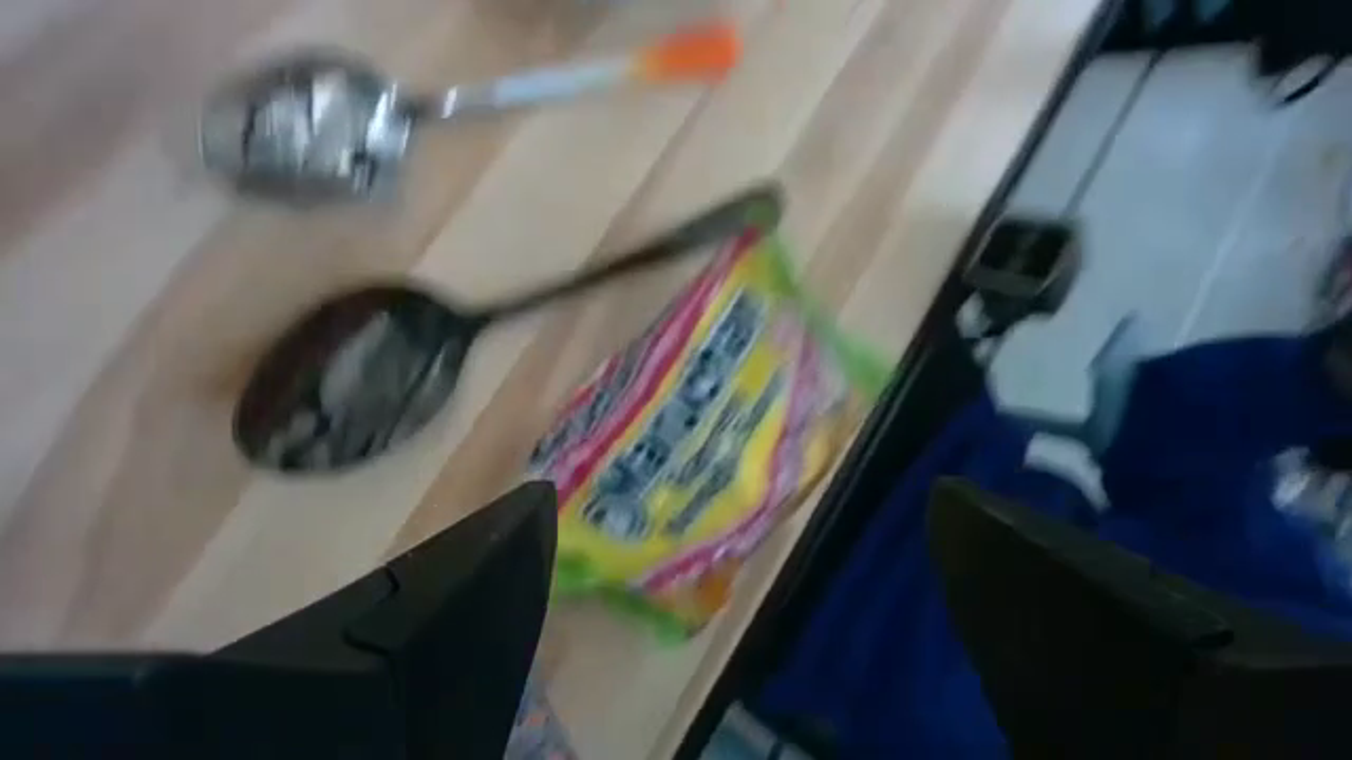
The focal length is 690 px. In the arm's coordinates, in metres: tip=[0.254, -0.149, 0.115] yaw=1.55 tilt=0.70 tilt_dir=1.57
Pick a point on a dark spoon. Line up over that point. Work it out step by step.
Dark spoon: at (362, 381)
Going straight down, the gripper lands at: (454, 352)
Gap right in the picture: about -0.028 m
Gap up in the picture: about 0.001 m
Picture right, in the arm's axes = (cos(yaw), sin(yaw)) = (cos(1.55), sin(1.55)) = (0.021, 1.000)
Picture up, in the arm's axes = (-sin(yaw), cos(yaw)) = (-1.000, 0.021)
Move = gap right * picture right + gap up * picture up = -0.028 * (0.021, 1.000) + 0.001 * (-1.000, 0.021) = (-0.002, -0.028) m
Target = tip + move = (0.254, -0.149) + (-0.002, -0.028) = (0.252, -0.177) m
Length of the move = sqrt((-0.002)^2 + (-0.028)^2) = 0.028 m
Lined up to begin with (within 0.02 m)? 0.028 >= 0.02, so no
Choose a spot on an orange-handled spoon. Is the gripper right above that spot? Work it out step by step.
Orange-handled spoon: at (317, 129)
Going straight down, the gripper lands at: (454, 352)
Gap right in the picture: about -0.029 m
Gap up in the picture: about 0.059 m
Picture right, in the arm's axes = (cos(yaw), sin(yaw)) = (cos(1.55), sin(1.55)) = (0.021, 1.000)
Picture up, in the arm's axes = (-sin(yaw), cos(yaw)) = (-1.000, 0.021)
Move = gap right * picture right + gap up * picture up = -0.029 * (0.021, 1.000) + 0.059 * (-1.000, 0.021) = (-0.060, -0.028) m
Target = tip + move = (0.254, -0.149) + (-0.060, -0.028) = (0.194, -0.177) m
Length of the move = sqrt((-0.060)^2 + (-0.028)^2) = 0.066 m
Lined up (within 0.02 m)? 0.066 >= 0.02, so no
